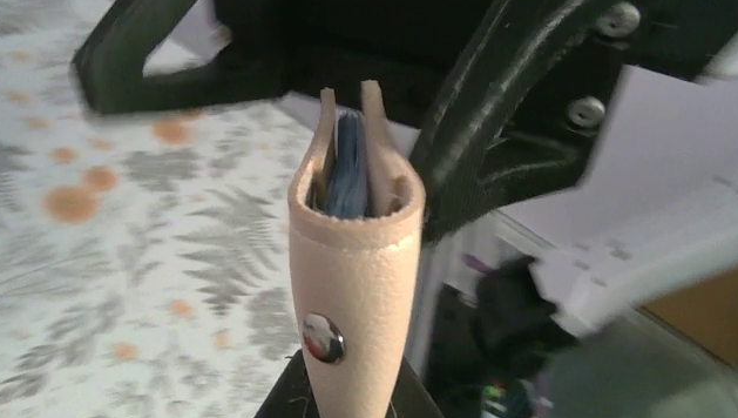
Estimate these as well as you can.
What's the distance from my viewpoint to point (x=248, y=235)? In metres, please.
Approximately 0.506 m.

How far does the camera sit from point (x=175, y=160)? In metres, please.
Approximately 0.515 m.

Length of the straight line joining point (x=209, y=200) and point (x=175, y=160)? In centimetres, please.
Approximately 5.8 cm.

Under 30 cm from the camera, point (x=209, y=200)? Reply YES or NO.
NO.

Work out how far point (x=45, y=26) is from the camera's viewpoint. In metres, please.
Approximately 0.532 m.

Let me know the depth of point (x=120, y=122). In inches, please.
Approximately 19.9 in.

